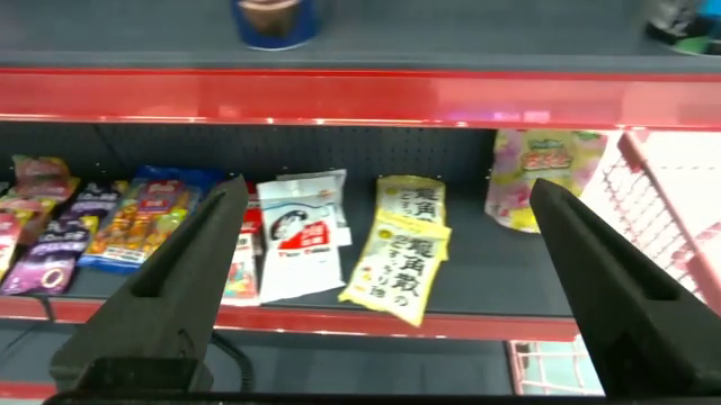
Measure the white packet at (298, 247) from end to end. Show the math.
Real size: about 21.0 cm
Opposite edges: (293, 180), (302, 295)
Apparent size = sqrt((302 - 293)^2 + (295 - 180)^2) = 115 px
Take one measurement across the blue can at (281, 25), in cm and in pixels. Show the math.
Real size: about 6.1 cm
Opposite edges: (238, 25), (318, 25)
Apparent size = 318 - 238 = 80 px
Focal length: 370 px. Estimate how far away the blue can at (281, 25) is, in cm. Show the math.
Depth = focal length * real size / apparent size = 370 * 6.1 / 80 = 28.2 cm
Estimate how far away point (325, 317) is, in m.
0.593
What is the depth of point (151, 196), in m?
0.712
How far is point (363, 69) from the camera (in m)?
0.271
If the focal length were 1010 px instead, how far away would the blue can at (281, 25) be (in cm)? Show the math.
Depth = focal length * real size / apparent size = 1010 * 6.1 / 80 = 77.0 cm
